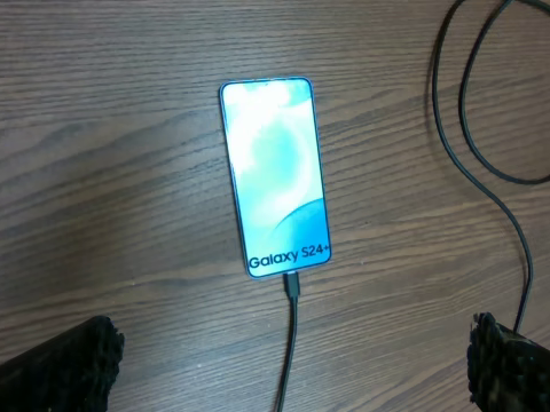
### Is the phone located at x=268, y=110 to the gripper's left or to its right?
left

### Would the phone remain out ahead of the end effector after it moves 10 centimeters forward?
Yes

### Looking through the gripper camera, what's the vertical distance between the gripper's aim line and the phone, in centimetres? Roughly is fine.
up: 1

